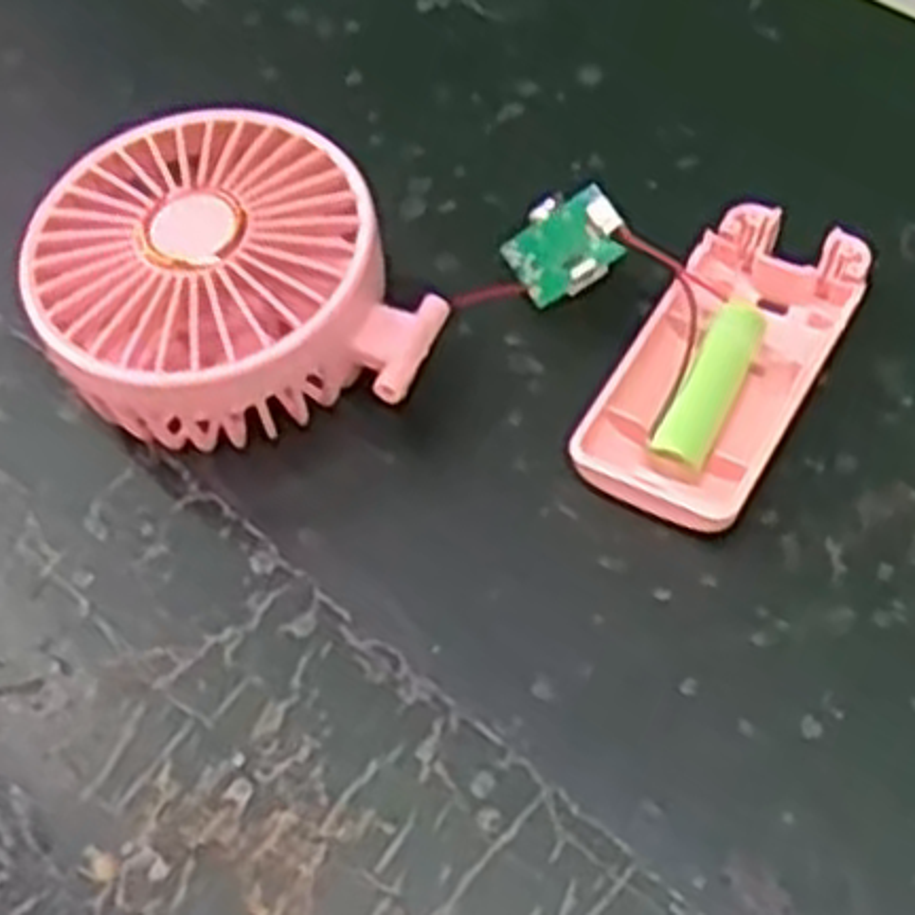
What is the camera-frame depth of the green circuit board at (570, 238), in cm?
38.0
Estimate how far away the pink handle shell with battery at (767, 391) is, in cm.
37.3
